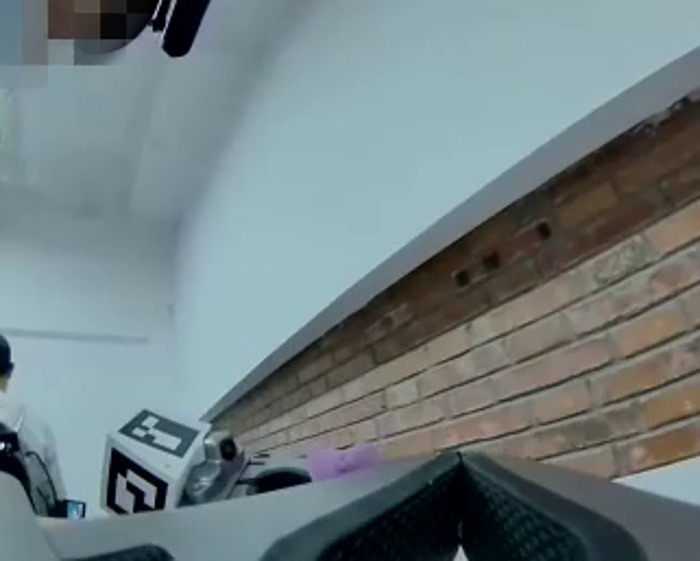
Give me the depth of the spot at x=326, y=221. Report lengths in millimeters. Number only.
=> 826
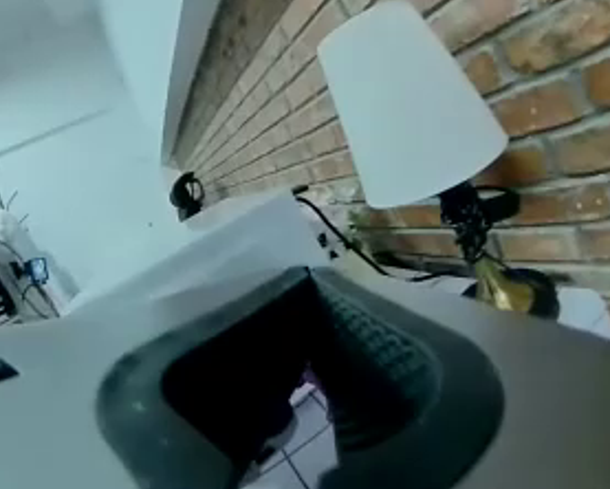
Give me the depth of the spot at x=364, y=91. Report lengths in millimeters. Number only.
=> 272
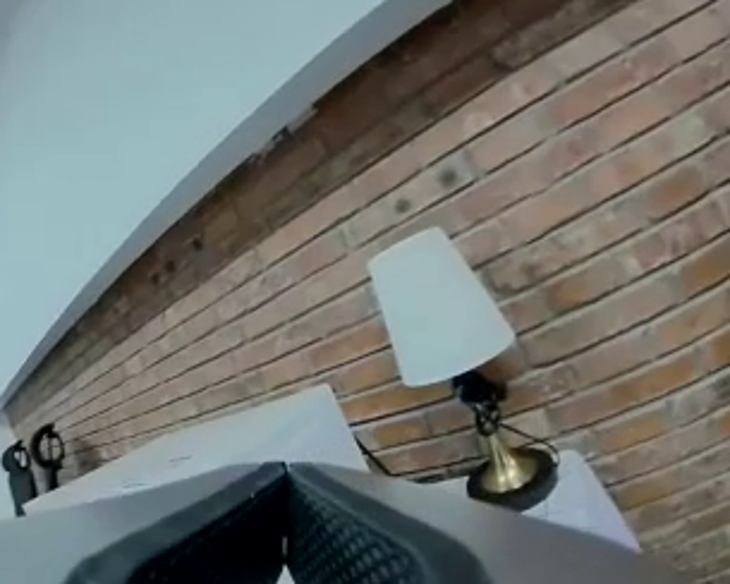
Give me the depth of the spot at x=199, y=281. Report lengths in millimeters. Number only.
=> 783
